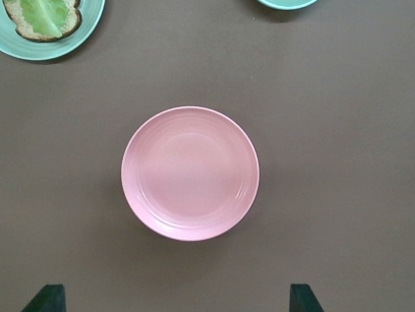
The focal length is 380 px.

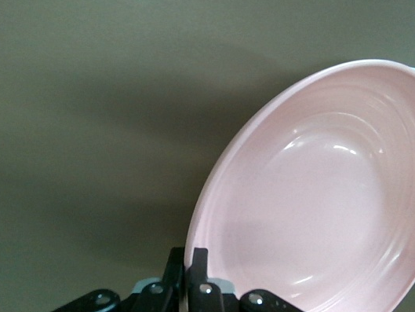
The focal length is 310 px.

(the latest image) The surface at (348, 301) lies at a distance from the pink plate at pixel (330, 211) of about 5.6 cm.
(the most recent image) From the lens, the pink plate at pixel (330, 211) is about 16.8 cm away.
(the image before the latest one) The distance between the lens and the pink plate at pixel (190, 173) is 56.9 cm.
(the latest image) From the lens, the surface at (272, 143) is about 14.5 cm away.
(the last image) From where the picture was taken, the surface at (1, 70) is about 20.8 cm away.
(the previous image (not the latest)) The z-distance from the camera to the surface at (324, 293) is 60.5 cm.
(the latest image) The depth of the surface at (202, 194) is 12.0 cm.
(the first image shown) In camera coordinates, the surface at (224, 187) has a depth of 57.1 cm.
